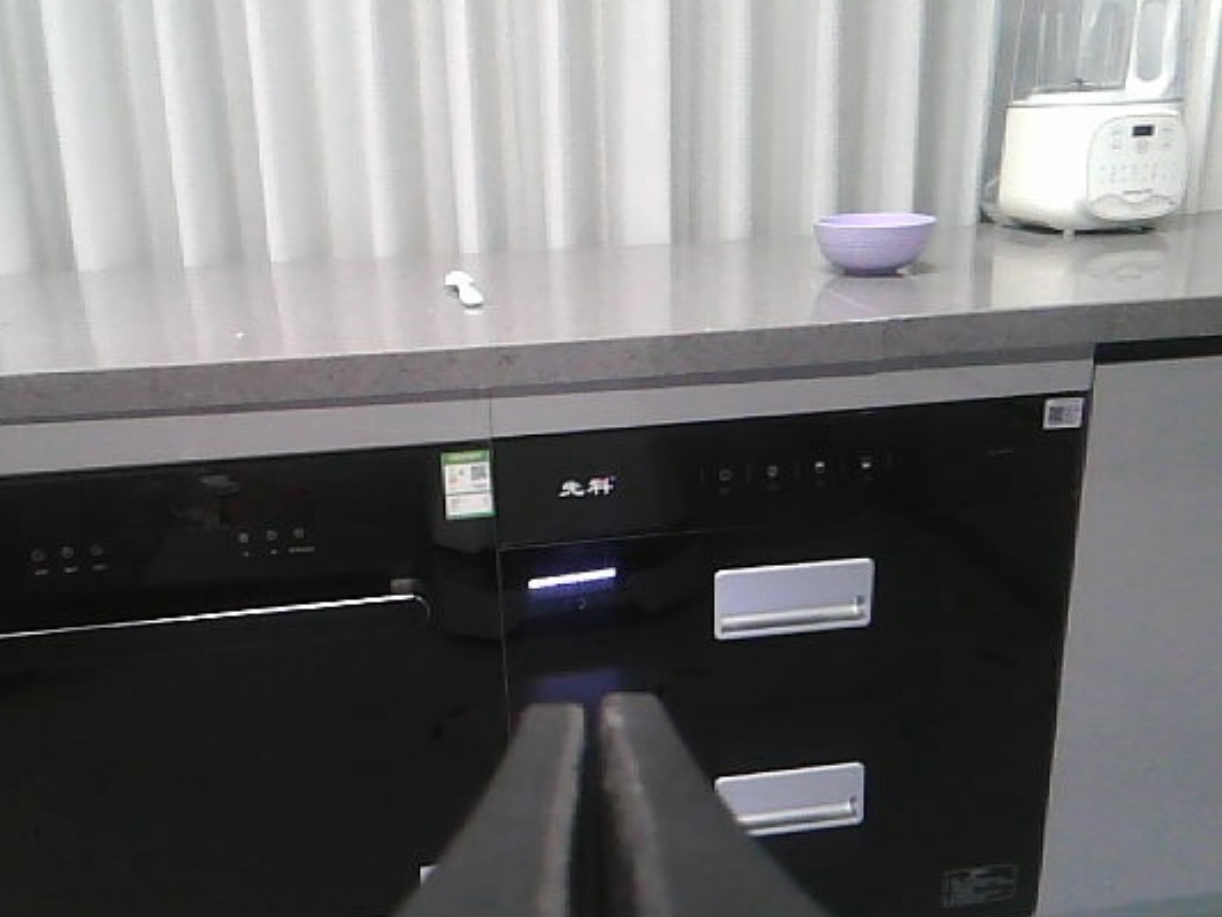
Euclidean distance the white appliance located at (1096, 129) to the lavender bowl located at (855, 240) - 1.5ft
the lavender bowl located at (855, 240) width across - 0.2ft
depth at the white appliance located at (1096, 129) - 4.9ft
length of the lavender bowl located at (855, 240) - 0.4ft
